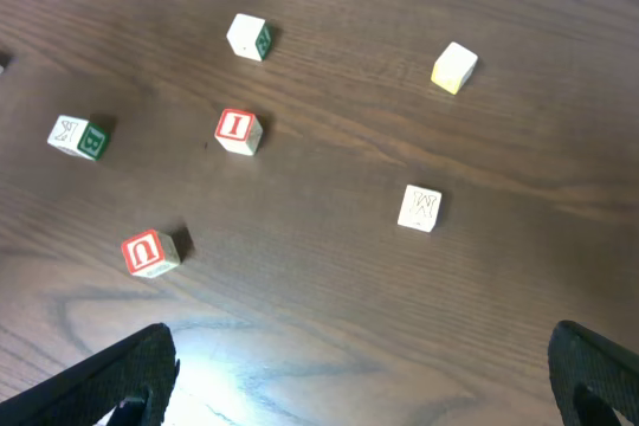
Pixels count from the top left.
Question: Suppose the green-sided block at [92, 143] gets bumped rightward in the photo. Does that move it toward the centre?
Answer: yes

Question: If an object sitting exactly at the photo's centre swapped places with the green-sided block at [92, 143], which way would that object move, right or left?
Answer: left

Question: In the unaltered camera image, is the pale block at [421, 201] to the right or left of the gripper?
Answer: right

